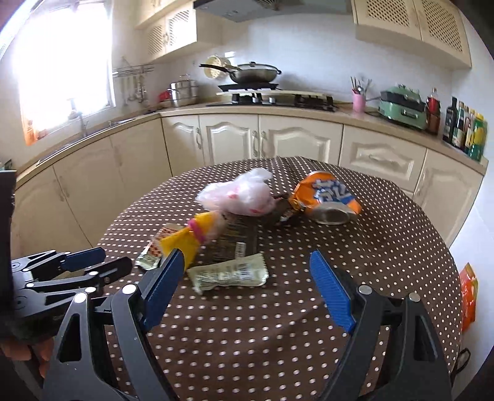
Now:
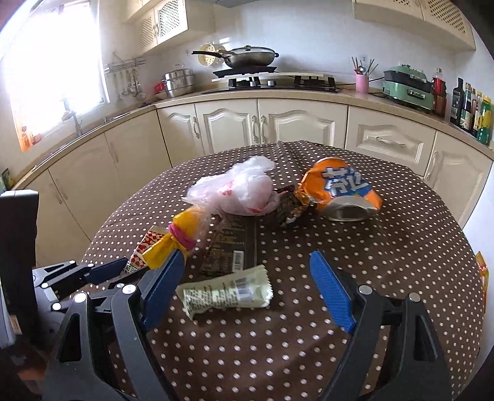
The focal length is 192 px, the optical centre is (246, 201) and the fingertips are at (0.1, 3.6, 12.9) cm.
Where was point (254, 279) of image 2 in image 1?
[253, 264]
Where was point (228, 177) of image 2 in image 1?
[234, 184]
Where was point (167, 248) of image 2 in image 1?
[182, 240]
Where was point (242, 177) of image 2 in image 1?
[246, 184]
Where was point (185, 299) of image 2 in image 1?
[196, 278]
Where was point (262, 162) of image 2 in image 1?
[262, 173]
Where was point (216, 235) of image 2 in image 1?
[223, 230]
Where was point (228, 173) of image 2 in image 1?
[234, 181]
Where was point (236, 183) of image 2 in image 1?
[240, 189]
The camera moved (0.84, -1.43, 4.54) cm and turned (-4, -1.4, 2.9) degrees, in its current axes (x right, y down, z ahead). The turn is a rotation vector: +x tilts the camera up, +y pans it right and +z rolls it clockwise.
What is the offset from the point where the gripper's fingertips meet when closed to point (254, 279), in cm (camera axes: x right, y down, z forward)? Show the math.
Match in image 1: (253, 264)
Lens distortion: small
Without the rotation = (253, 264) rotated by (4, 1.4, -2.9) degrees = (260, 249)
Parallax in y = 249 − 279 = -30 px
Pixels from centre = 249 − 201 = 48 px
Depth = (focal length × move down − pixels from centre × move ahead) ÷ parallax = (192 × (-1.43) − 48 × 4.54) ÷ (-30) = (-274.56 − 217.92) ÷ (-30) = -492.48 ÷ (-30) = 16.4 cm
Right of the camera ≈ 0.8 cm
Down from the camera ≈ 7.1 cm
Offset = (right, down, depth) − fingertips = (0.8, 7.1, 16.4) − (0.1, 3.6, 12.9) = (0.7, 3.5, 3.5) cm
Between the fingers? no
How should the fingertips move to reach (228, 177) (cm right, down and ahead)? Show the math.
Match in image 1: (234, 184)
Lens distortion: small
Without the rotation = (234, 184) rotated by (4, 1.4, -2.9) degrees = (237, 171)
Parallax in x = 237 − 228 = 9 px, too small to triangulate
Depth by eye ≈ 19.5 cm
Right of the camera = (x − centre x) × depth ÷ focal length = (228 − 246) × 19.5 ÷ 192 = -1.8 cm
Down from the camera = (y − centre y) × depth ÷ focal length = (177 − 201) × 19.5 ÷ 192 = -2.4 cm
Offset = (right, down, depth) − fingertips = (-1.8, -2.4, 19.5) − (0.1, 3.6, 12.9) = (-1.9, -6.0, 6.6) cm
Between the fingers? no
